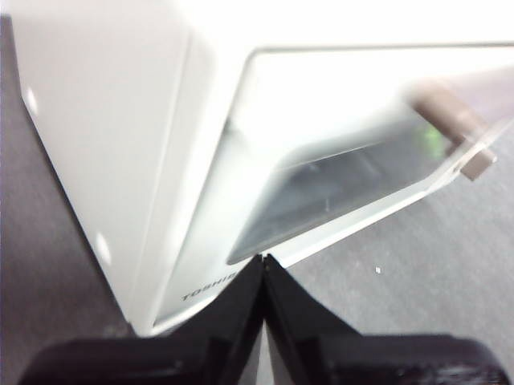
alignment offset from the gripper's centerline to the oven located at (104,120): 6.0 centimeters to the left, 4.8 centimeters up.
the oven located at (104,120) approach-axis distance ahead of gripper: 3.2 centimeters.
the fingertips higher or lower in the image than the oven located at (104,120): Lower.
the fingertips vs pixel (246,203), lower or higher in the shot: Lower.
